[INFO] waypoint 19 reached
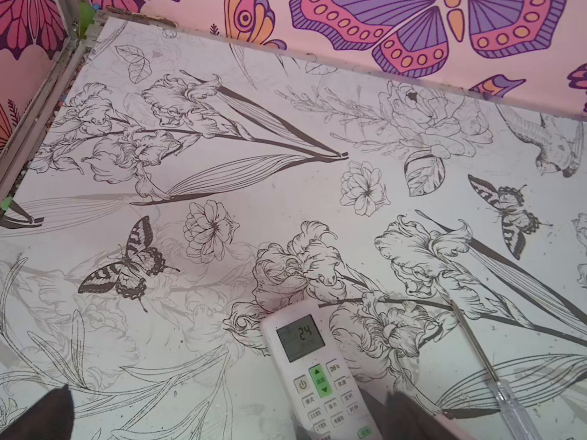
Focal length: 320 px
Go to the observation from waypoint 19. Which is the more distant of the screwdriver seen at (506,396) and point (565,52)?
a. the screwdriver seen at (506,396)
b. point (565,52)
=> b.
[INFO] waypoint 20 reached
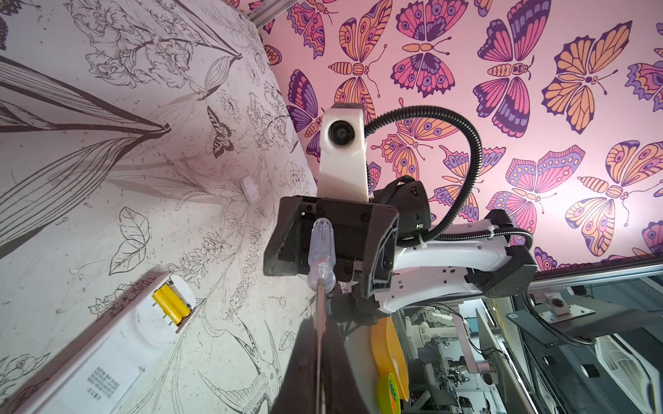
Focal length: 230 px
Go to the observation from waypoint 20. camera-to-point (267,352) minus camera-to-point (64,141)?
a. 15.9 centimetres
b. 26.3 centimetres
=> a.
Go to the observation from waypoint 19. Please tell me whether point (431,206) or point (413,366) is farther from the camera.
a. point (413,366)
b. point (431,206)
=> b.
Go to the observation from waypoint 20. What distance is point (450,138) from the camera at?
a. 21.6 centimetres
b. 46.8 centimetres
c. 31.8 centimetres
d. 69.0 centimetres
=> d.
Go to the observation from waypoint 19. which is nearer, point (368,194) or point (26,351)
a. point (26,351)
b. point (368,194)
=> a.
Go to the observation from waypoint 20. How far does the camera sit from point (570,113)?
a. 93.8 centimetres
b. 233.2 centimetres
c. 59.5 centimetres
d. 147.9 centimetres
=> c.
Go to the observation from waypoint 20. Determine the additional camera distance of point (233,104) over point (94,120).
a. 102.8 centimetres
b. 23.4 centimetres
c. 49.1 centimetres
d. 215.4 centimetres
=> b.
